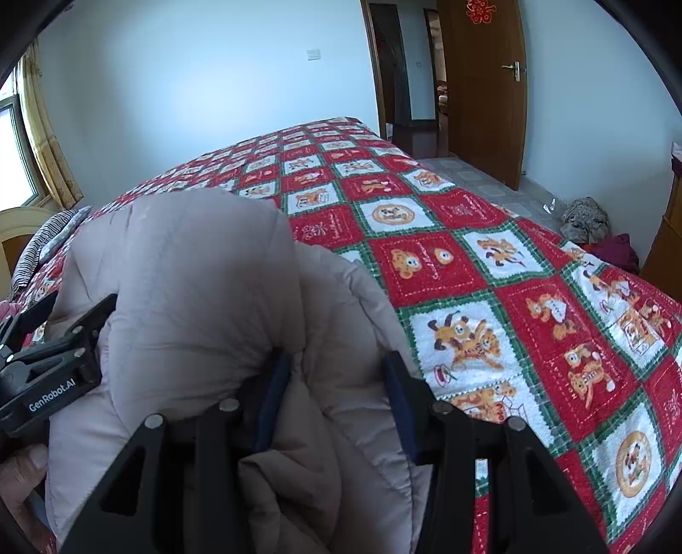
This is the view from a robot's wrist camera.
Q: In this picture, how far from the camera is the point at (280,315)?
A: 11.1cm.
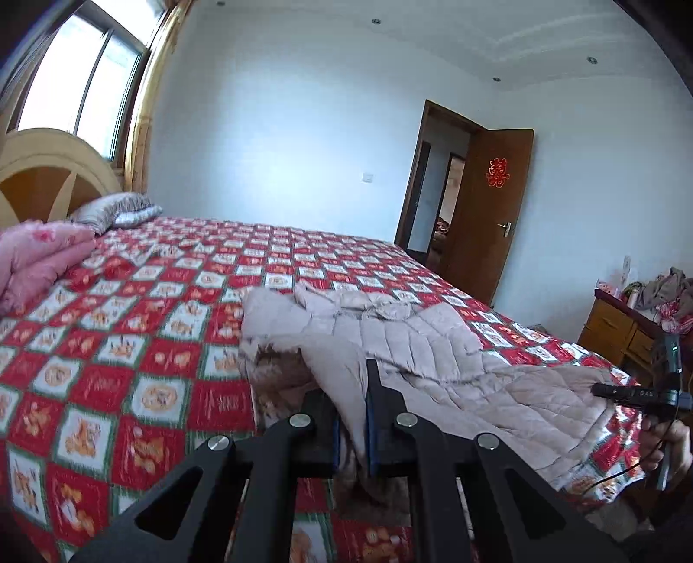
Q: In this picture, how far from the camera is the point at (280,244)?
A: 112.4cm.
